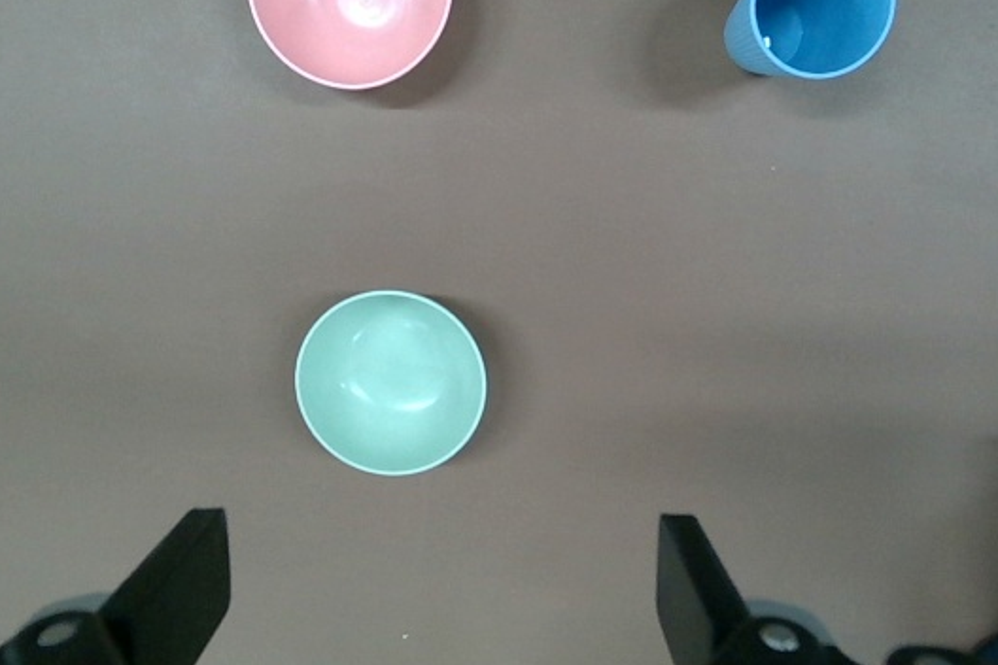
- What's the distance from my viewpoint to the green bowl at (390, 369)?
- 56.3 cm.
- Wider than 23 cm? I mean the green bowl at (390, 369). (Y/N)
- N
